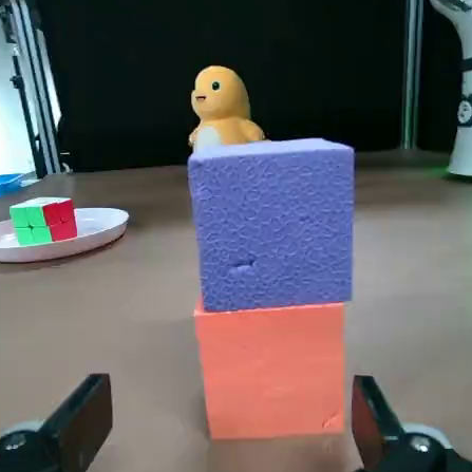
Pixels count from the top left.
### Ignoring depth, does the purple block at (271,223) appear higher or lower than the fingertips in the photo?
higher

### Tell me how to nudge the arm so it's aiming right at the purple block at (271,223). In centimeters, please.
right: 1.4, up: 6.0

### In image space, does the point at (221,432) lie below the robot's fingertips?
yes

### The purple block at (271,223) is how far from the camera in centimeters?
15.2

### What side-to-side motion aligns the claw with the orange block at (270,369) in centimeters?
right: 1.4

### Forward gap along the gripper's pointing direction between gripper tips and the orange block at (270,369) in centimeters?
1.5

